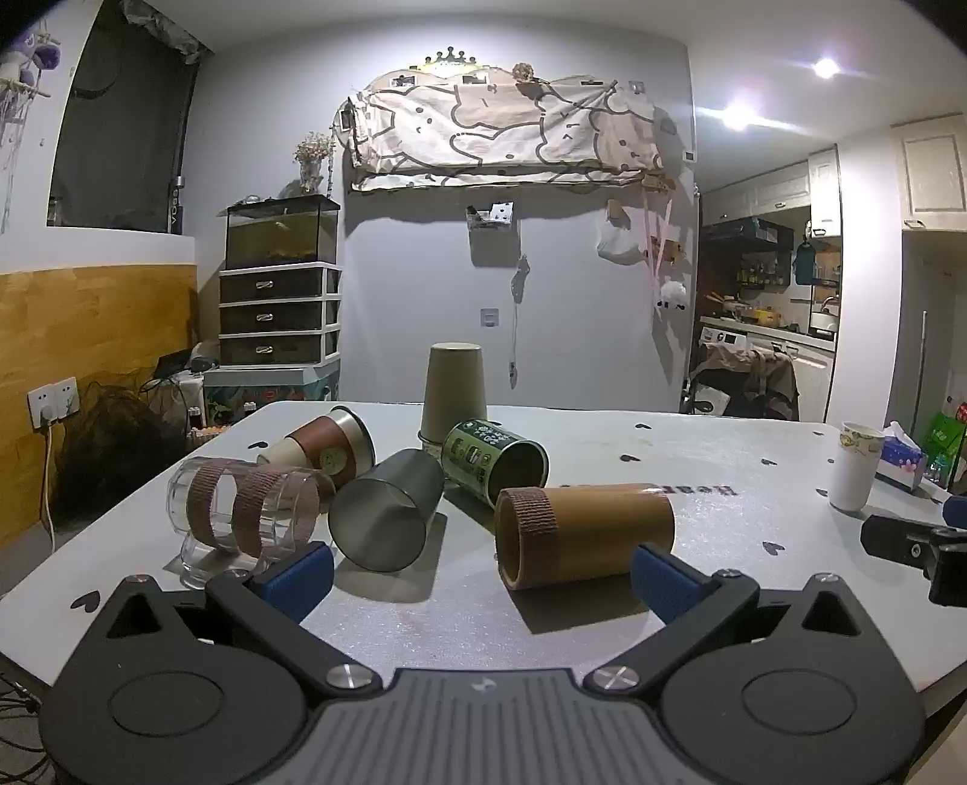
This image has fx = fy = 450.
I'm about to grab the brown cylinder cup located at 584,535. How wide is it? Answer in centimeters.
6.5
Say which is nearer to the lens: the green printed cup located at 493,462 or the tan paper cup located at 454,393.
green printed cup
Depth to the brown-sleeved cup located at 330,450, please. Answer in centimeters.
41.1
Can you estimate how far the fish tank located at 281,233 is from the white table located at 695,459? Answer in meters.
1.141
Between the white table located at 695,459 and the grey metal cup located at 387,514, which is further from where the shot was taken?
white table
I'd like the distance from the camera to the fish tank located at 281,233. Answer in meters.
1.057
